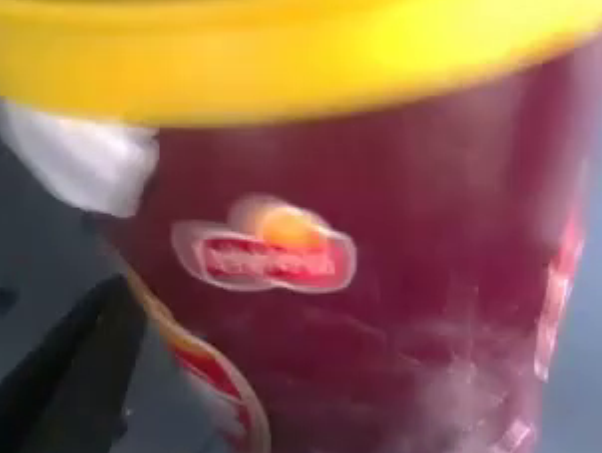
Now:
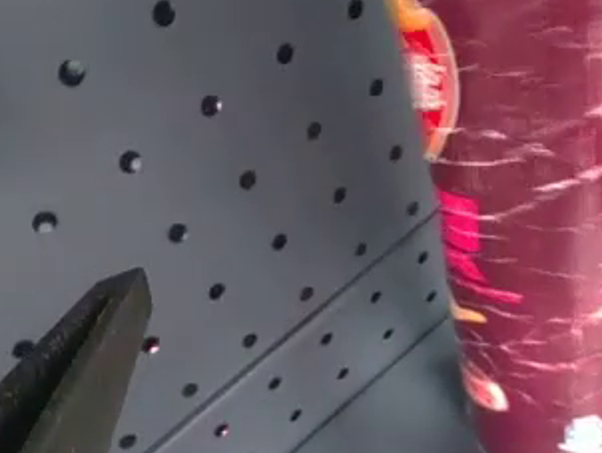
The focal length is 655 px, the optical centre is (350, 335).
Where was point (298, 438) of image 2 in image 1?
out of view
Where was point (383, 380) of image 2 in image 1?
out of view
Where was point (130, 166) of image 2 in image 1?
out of view
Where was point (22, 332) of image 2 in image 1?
out of view
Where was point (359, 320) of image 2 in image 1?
out of view
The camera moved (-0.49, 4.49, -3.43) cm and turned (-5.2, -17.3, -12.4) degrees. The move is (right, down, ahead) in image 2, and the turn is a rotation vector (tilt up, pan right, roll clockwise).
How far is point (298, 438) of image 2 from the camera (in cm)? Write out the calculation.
In image 1: out of view, so can't triangulate
Estimated depth ≈ 25.6 cm
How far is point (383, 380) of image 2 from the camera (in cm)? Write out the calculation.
In image 1: out of view, so can't triangulate
Estimated depth ≈ 26.9 cm
